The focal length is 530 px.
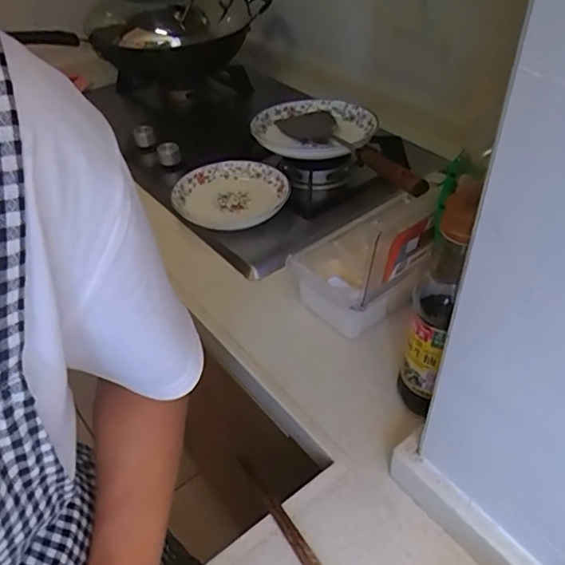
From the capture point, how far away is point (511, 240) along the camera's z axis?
16.93 inches

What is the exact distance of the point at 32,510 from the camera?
26.9cm

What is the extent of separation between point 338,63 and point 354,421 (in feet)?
2.548

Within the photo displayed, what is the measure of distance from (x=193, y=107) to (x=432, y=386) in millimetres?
804

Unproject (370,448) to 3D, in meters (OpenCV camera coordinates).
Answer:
(0.085, 0.159, 0.508)

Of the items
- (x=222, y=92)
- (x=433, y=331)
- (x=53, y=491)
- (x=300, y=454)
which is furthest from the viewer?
(x=222, y=92)

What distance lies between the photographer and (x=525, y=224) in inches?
15.79

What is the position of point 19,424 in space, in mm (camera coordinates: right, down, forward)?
(-118, 64, 238)

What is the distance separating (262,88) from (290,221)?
0.422 metres

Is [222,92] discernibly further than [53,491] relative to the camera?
Yes

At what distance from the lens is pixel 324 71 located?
108.9cm

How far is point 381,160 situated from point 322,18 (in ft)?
1.825

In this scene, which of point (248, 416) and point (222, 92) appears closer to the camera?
point (248, 416)

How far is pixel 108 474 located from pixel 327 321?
0.313 m

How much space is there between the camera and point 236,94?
1064mm

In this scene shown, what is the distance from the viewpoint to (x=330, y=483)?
0.487 metres

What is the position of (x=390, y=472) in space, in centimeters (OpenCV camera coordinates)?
(9.8, 17.3, 48.0)

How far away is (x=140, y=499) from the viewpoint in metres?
0.379

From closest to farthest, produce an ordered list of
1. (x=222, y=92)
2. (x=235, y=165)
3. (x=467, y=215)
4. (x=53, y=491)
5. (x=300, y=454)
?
(x=53, y=491) → (x=467, y=215) → (x=300, y=454) → (x=235, y=165) → (x=222, y=92)

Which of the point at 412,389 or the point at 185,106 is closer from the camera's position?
the point at 412,389

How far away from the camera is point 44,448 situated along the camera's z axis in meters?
0.259

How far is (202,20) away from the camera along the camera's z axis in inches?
38.91

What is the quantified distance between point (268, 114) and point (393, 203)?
0.327m
